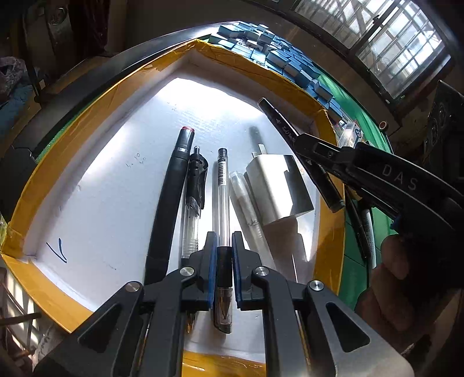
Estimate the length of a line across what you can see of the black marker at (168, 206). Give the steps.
Actual size ~ 1.4 cm
Edge pixels: (157, 204), (178, 208)
Size in pixels = sqrt((178 - 157)**2 + (208 - 204)**2) = 21 px
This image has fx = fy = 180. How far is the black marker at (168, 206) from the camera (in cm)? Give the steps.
Distance = focal length * actual size / size in pixels = 180 * 1.4 / 21 = 12.0 cm
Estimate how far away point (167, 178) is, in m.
0.123
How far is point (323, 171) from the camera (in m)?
0.125
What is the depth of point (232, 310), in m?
0.103
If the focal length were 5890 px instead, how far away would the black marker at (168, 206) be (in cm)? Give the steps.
Distance = focal length * actual size / size in pixels = 5890 * 1.4 / 21 = 392.7 cm
